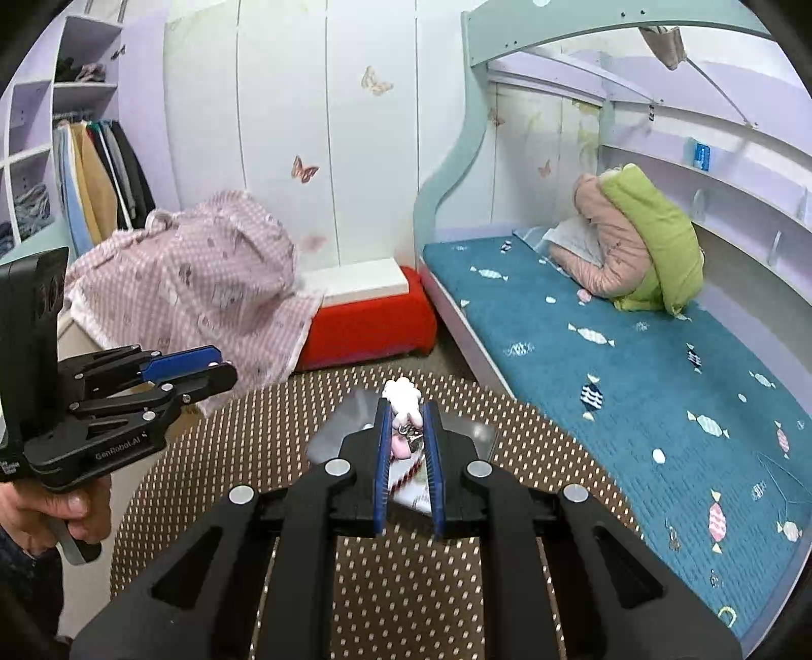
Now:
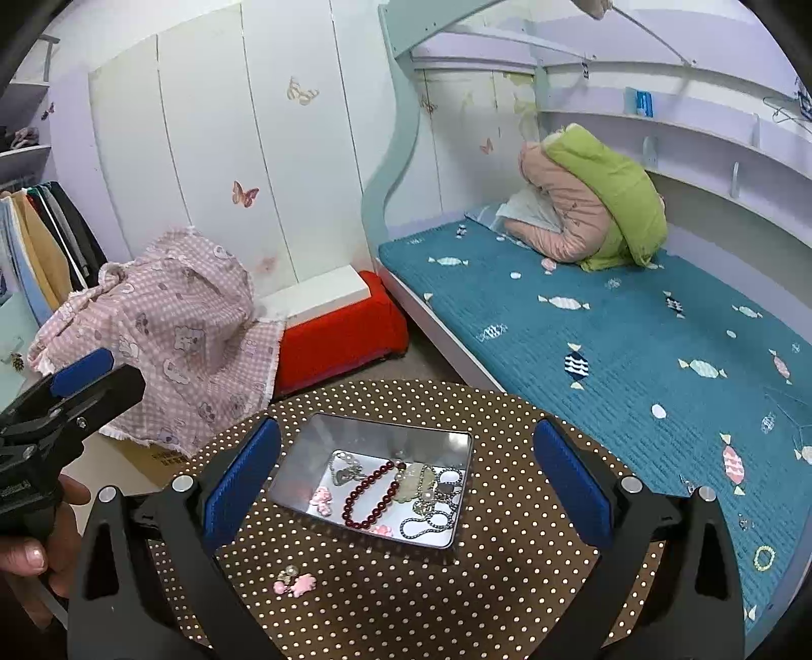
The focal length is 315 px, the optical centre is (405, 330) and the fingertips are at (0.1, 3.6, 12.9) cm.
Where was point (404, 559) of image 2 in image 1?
[412, 533]
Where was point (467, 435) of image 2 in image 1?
[494, 430]
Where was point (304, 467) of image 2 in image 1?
[337, 435]
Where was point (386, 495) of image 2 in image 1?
[407, 475]
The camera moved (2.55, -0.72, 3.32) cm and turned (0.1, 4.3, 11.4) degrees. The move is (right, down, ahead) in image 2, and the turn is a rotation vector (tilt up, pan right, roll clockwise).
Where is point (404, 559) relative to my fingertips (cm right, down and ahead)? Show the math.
Same point in image 1: (412, 533)
Lens distortion: too large to triangulate
Depth ≈ 20.7 cm
Right of the camera ≈ -0.1 cm
Down from the camera ≈ 18.7 cm
From the fingertips = (right, down, depth) − fingertips = (-0.1, 18.7, 20.7) − (0.1, 3.6, 12.9) = (-0.2, 15.1, 7.8) cm
Between the fingers? no
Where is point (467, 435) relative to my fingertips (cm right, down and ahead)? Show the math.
Same point in image 1: (494, 430)
Lens distortion: small
Corrected for the turn = (494, 430) rotated by (-0.1, -4.3, -11.4) degrees = (487, 412)
Disparity in y = 412 − 435 = -23 px
Pixels from centre = 412 − 330 = 82 px
Depth = (focal length × move down − pixels from centre × move ahead) / disparity = (315 × (-0.72) − 82 × 3.32) / (-23) = (-226.8 − 272.24) / (-23) = -499.04 / (-23) = 21.7 cm
Right of the camera ≈ 4.5 cm
Down from the camera ≈ 7.6 cm
From the fingertips = (right, down, depth) − fingertips = (4.5, 7.6, 21.7) − (0.1, 3.6, 12.9) = (4.4, 4.0, 8.8) cm
Between the fingers? no
